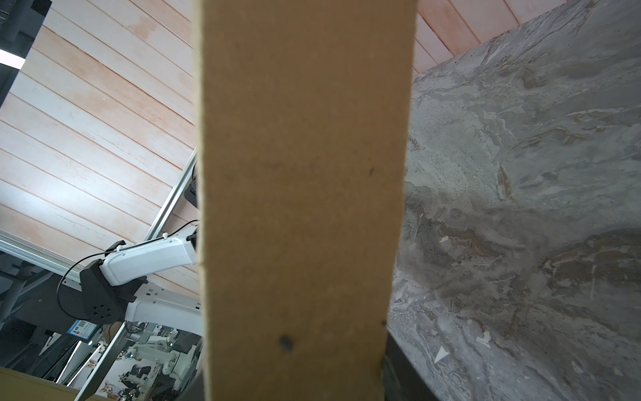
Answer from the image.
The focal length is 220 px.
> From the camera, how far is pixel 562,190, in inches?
8.8 inches
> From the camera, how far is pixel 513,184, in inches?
10.5 inches
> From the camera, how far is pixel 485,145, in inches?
12.8 inches
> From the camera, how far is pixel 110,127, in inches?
27.0 inches
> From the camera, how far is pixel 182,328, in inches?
19.1 inches
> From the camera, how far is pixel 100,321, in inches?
17.2 inches
